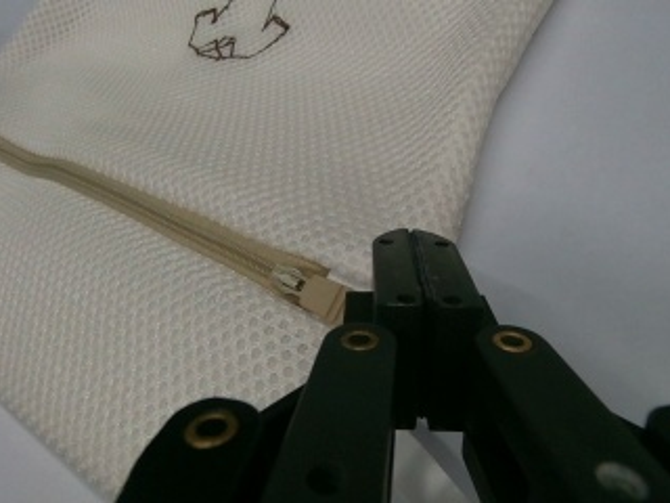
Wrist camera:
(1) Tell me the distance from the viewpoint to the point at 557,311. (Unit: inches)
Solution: 4.6in
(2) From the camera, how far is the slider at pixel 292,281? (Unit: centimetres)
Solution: 12.8cm
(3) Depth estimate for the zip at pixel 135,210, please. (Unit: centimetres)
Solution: 18.2cm
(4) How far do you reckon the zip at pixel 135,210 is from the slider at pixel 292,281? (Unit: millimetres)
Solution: 88mm
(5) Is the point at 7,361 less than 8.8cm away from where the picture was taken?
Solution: no
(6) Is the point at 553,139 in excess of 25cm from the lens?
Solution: no
